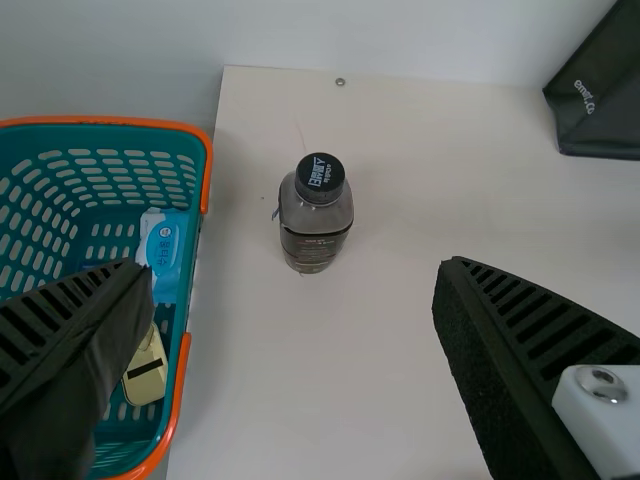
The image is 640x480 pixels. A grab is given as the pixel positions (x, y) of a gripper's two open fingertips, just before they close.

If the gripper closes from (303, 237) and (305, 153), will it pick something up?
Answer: Yes

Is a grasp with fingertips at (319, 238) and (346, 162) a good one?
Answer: Yes

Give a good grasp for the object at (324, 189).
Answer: [[288, 158], [355, 214]]

